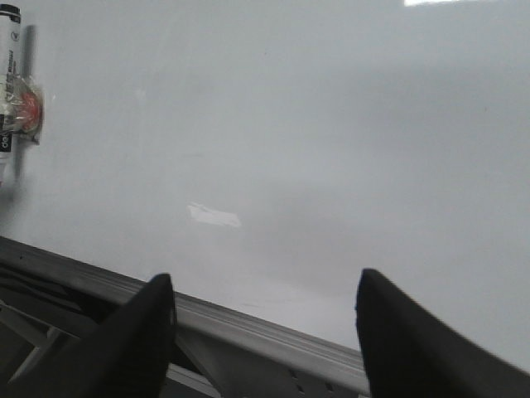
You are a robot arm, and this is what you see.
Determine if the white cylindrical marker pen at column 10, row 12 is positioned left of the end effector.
Yes.
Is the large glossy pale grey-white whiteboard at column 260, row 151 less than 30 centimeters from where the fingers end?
Yes.
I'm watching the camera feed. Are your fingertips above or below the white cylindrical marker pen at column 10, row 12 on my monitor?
Below.
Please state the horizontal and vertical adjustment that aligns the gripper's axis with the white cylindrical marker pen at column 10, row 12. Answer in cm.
19.7 centimeters to the left / 8.9 centimeters up.
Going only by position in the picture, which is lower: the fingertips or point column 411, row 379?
Point column 411, row 379.
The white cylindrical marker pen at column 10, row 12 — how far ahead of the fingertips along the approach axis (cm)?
Approx. 24.9 centimeters.
